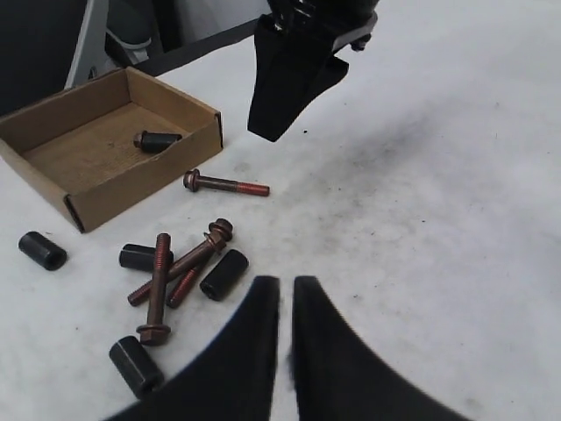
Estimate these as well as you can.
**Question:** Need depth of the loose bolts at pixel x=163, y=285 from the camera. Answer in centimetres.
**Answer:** Approx. 28.1 cm.

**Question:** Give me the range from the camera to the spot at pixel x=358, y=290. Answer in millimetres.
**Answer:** Approx. 292 mm.

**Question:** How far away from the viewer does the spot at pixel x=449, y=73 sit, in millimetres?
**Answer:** Approx. 512 mm.

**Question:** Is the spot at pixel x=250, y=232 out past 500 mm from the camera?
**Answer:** No.

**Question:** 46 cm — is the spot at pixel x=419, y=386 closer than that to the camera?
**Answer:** Yes.

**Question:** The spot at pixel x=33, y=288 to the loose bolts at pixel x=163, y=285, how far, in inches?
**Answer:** Approx. 3.9 in.

